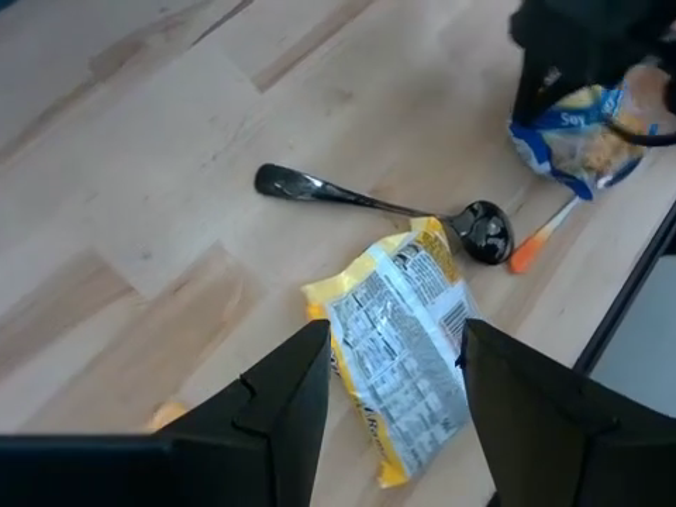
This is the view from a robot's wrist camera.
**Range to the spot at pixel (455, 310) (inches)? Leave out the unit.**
11.0

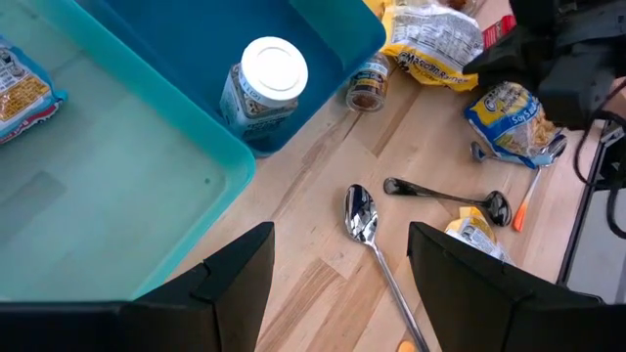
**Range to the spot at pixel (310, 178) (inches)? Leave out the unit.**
12.6

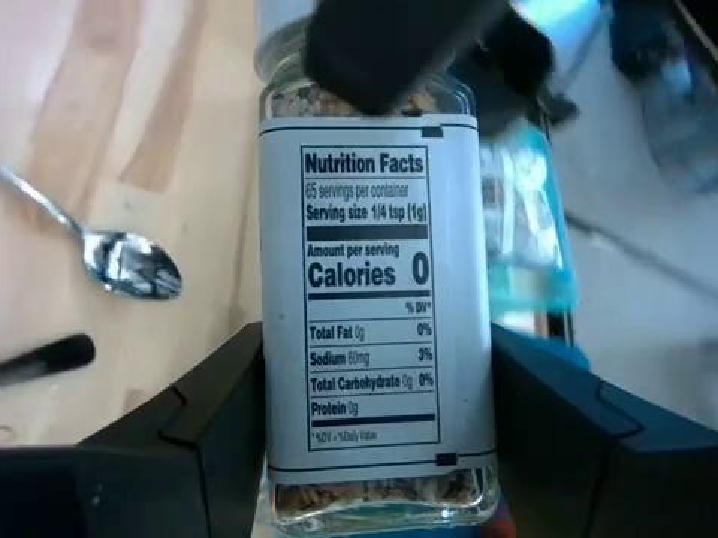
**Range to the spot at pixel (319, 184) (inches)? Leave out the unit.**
3.5

